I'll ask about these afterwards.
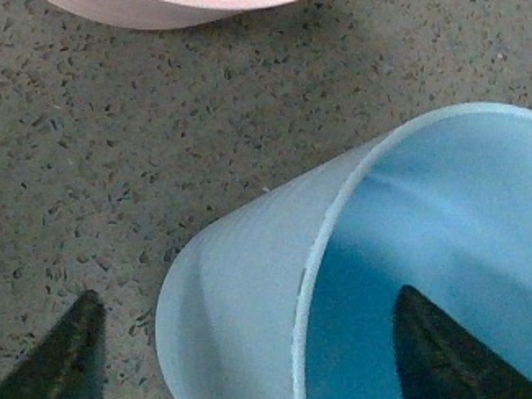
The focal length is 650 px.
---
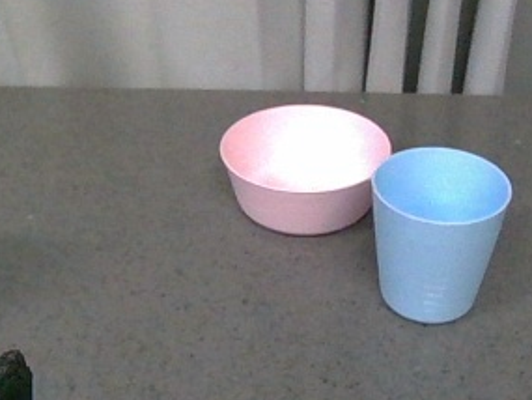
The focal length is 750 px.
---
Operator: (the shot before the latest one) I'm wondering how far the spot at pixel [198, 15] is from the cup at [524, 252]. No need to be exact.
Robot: 78 millimeters
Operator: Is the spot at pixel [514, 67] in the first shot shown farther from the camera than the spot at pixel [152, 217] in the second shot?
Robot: nope
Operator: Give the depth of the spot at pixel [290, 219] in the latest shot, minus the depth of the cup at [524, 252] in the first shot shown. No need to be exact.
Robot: 374 millimeters
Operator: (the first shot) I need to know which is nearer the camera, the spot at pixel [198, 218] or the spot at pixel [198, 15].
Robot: the spot at pixel [198, 15]
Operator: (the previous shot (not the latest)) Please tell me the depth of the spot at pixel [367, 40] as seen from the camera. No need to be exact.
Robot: 202 millimeters
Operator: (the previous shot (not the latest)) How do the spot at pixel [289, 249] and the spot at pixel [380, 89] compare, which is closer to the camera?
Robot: the spot at pixel [289, 249]
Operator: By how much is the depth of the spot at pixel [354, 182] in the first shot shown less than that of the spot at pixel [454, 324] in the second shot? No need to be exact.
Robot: 350 millimeters
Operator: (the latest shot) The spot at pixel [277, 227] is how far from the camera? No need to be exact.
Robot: 511 millimeters
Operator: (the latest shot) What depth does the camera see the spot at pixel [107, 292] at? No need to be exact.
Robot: 469 millimeters
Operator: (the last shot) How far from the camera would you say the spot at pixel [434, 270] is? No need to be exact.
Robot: 408 millimeters
